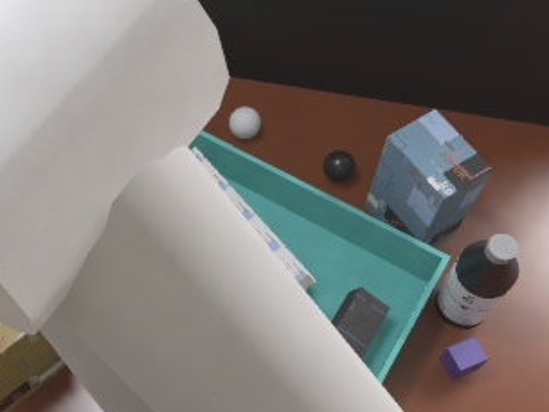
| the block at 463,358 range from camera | 90 cm |
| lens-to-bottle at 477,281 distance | 86 cm |
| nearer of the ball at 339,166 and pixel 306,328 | pixel 306,328 |
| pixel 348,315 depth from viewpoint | 91 cm |
